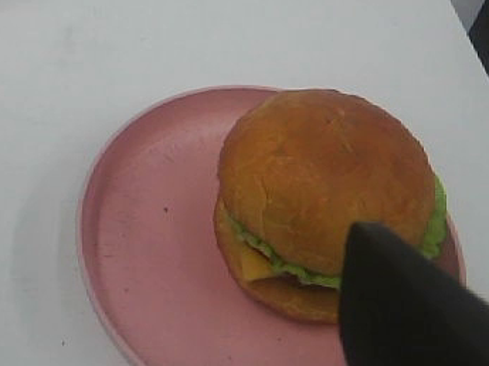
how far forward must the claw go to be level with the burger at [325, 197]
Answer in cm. 15.8 cm.
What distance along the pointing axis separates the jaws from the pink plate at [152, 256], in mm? 225 mm.
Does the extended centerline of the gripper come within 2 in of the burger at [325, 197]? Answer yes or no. No.
